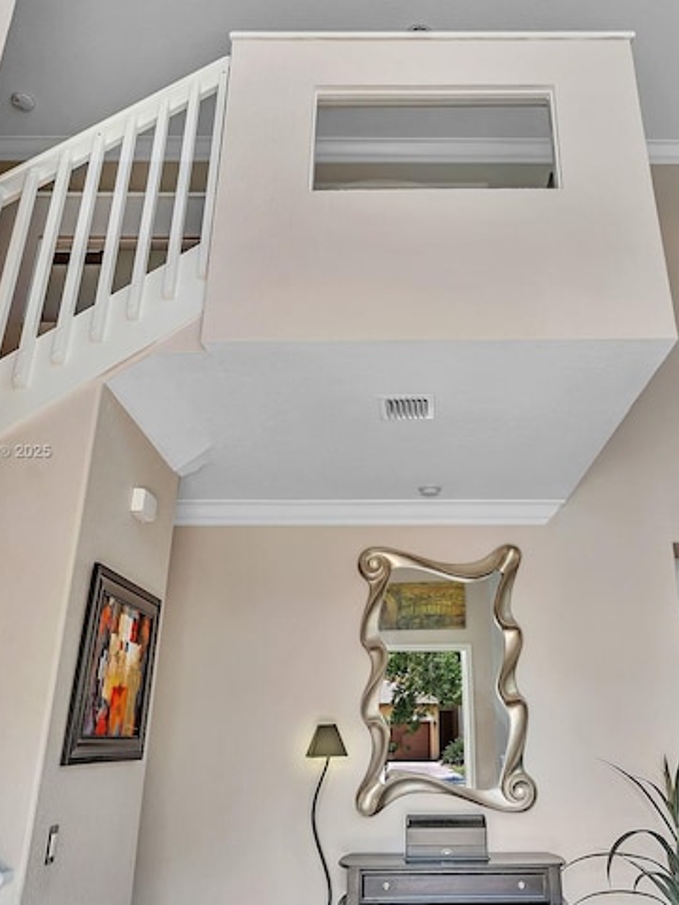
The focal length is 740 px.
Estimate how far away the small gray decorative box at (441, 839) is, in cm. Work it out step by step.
Edge pixels: (405, 836), (487, 836)
Actual size ≈ 38.6 cm
Size in the image = 487 - 405 = 82 px
Distance from the camera = focal length × actual size / size in the image = 740 × 38.6 / 82 = 348.3 cm
